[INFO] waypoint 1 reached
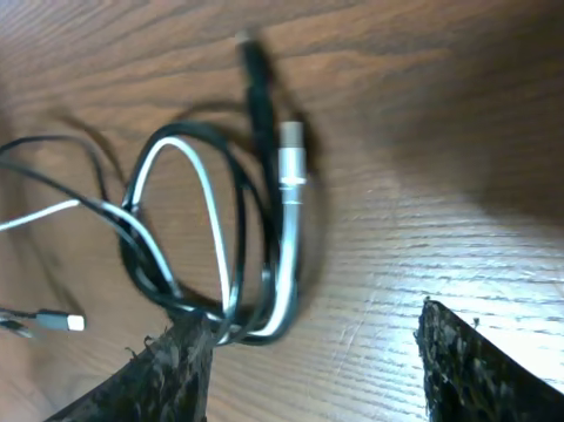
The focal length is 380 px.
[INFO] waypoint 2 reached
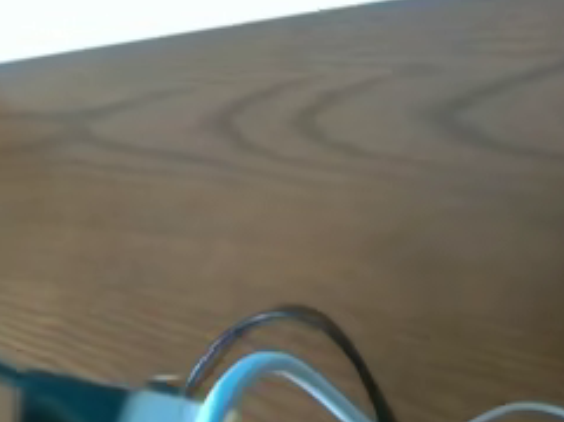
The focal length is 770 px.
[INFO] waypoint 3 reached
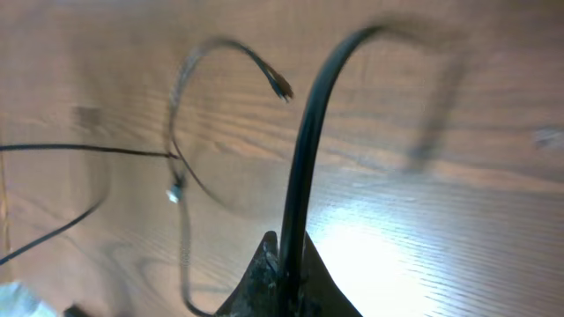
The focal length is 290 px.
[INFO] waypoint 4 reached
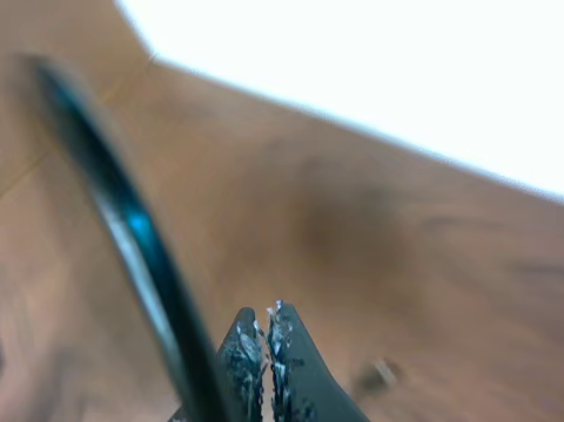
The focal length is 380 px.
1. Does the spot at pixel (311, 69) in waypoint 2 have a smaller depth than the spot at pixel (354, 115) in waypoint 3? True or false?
false
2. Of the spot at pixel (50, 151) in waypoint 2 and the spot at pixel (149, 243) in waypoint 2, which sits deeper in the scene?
the spot at pixel (50, 151) in waypoint 2
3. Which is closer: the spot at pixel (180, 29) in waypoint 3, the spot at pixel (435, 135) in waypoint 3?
the spot at pixel (435, 135) in waypoint 3
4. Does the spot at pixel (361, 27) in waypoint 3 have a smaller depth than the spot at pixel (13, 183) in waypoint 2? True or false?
true
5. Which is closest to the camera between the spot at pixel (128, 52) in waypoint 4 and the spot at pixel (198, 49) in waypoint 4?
the spot at pixel (198, 49) in waypoint 4
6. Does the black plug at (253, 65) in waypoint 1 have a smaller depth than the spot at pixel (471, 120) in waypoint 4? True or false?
true
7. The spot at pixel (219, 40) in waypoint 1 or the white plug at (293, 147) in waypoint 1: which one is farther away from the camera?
the spot at pixel (219, 40) in waypoint 1
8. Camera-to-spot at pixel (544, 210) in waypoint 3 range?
about 20.6 cm
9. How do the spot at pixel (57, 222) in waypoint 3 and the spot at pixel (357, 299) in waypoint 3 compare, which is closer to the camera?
the spot at pixel (357, 299) in waypoint 3
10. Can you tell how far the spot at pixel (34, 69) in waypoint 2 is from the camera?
about 87.9 cm
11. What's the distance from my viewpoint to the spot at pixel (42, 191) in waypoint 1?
about 34.5 cm
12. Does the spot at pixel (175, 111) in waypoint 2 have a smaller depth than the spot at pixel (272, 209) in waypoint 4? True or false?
false
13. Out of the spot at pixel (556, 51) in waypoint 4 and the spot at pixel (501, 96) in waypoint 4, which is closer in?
the spot at pixel (556, 51) in waypoint 4
